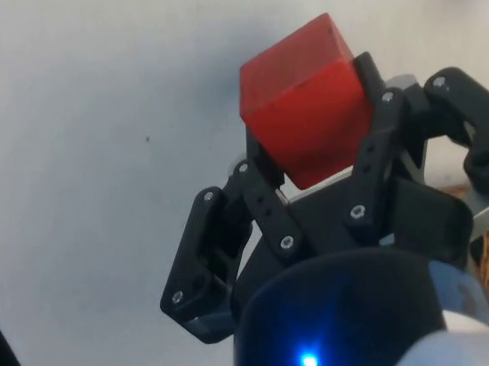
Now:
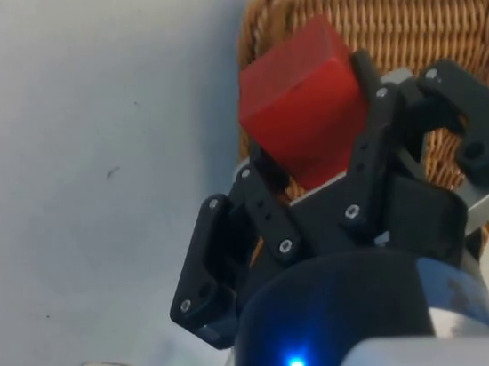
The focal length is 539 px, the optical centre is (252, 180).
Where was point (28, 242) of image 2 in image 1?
out of view
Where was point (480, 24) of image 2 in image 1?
out of view
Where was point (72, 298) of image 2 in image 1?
out of view
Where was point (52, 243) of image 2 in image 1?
out of view
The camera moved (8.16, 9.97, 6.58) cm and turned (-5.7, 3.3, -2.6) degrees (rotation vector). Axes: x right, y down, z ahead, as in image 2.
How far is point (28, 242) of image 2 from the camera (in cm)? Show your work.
Same point in image 1: out of view, so can't triangulate
Depth ≈ 48.5 cm
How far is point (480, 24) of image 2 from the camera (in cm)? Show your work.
Same point in image 1: out of view, so can't triangulate
Depth ≈ 34.9 cm
